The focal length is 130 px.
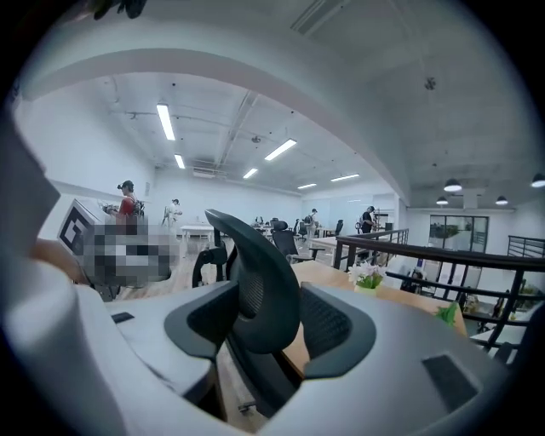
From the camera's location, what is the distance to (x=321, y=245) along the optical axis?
2203 mm

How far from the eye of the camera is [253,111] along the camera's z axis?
7.678 ft

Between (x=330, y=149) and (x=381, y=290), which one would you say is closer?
(x=381, y=290)

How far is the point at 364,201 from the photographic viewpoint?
174.62 inches

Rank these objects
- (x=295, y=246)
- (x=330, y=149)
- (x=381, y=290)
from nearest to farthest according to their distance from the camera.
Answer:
(x=381, y=290) < (x=295, y=246) < (x=330, y=149)

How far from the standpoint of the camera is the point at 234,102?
75.39 inches

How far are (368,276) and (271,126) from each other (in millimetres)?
3594

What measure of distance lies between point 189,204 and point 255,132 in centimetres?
375.1

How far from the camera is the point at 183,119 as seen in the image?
2172mm

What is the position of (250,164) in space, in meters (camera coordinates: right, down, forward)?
(-0.924, -2.285, 5.206)

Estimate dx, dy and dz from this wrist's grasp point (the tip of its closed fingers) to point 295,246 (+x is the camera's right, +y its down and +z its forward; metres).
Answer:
(0.344, 0.371, 1.742)

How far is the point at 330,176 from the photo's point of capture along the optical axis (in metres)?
5.417

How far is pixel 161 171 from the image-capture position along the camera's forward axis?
160.96 inches

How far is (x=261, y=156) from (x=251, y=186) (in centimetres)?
148.9

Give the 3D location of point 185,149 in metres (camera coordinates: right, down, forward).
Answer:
(-2.902, -2.286, 3.476)

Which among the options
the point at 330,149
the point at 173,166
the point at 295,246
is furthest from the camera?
the point at 173,166

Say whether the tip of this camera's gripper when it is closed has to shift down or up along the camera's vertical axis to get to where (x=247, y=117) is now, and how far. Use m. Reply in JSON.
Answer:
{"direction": "up", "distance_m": 2.261}

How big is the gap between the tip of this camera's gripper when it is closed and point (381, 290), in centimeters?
87.5

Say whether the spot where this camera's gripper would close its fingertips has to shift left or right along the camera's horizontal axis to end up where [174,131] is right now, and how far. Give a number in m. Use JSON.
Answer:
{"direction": "left", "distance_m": 2.568}

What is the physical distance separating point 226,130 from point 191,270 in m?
3.359

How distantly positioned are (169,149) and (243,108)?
312.1 cm

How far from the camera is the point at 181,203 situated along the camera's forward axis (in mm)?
4519

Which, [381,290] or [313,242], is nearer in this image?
[381,290]

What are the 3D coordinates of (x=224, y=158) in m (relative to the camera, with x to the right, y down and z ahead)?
(-1.783, -2.203, 4.344)

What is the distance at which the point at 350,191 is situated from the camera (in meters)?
4.844

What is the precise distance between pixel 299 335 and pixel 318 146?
14.720ft

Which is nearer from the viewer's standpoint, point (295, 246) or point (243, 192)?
point (295, 246)
